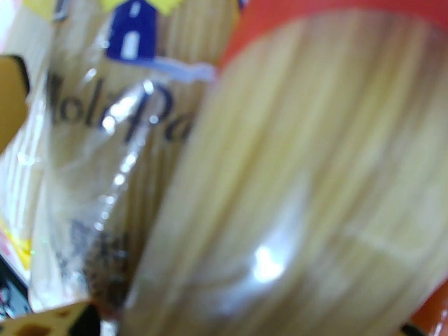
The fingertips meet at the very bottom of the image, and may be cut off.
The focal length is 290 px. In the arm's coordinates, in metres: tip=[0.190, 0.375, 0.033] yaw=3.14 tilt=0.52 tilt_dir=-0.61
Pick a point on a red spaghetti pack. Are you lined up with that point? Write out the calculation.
Red spaghetti pack: pixel (309, 210)
Where the gripper would land: (206, 325)
Offset right in the image ≈ 0.030 m
Offset up in the image ≈ 0.051 m
Image right, in the arm's axes = (cos(yaw), sin(yaw)) = (cos(3.14), sin(3.14)) = (-1.000, 0.002)
Image up, in the arm's axes = (-sin(yaw), cos(yaw)) = (-0.002, -1.000)
Move = offset right × image right + offset up × image up = 0.030 × (-1.000, 0.002) + 0.051 × (-0.002, -1.000) = (-0.030, -0.051) m
Goal = tip + move = (0.190, 0.375) + (-0.030, -0.051) = (0.160, 0.324) m
Length of the move = √((-0.030)² + (-0.051)²) = 0.059 m
Lined up (within 0.02 m)? 0.059 ≥ 0.02, so no
